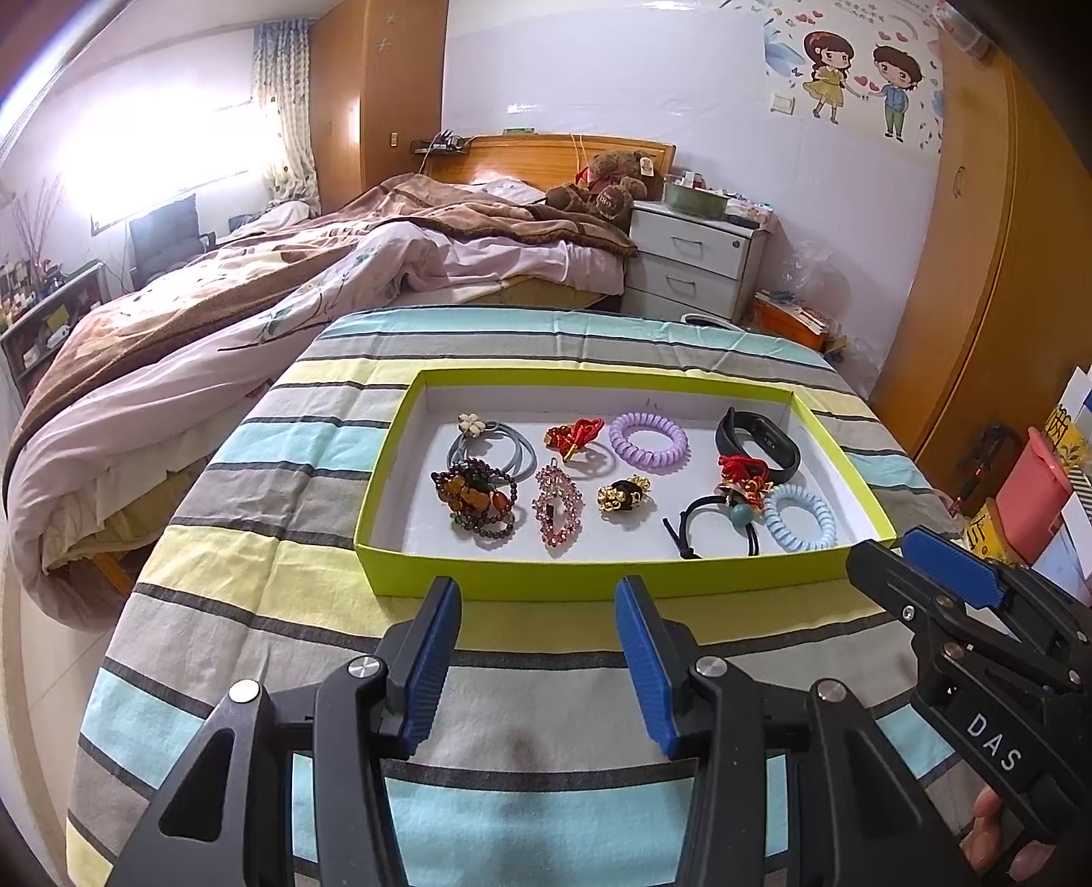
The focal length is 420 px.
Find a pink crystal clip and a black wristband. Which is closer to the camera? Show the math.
Pink crystal clip: at (557, 504), depth ≈ 22.1 cm
Black wristband: at (785, 450), depth ≈ 25.4 cm
Comparison: 22.1 < 25.4
Answer: pink crystal clip
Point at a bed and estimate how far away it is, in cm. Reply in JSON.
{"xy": [274, 285], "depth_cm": 68.4}
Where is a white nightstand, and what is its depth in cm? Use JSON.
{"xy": [695, 258], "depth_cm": 110.7}
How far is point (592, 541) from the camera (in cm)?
20.7
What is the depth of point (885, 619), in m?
0.171
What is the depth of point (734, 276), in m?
1.072
